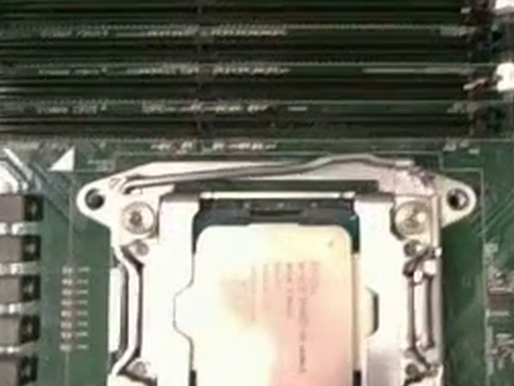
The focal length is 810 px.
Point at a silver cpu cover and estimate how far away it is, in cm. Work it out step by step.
Location: (276, 286)
Edge pixels: (111, 309), (441, 309)
Span in the image = 441 − 111 = 330 px
Actual span ≈ 8.3 cm
Distance from the camera = focal length × actual span ÷ span in the image = 810 × 8.3 ÷ 330 = 20.4 cm
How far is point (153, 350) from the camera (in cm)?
20.1
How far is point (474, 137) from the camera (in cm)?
21.2
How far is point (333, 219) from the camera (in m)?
0.206
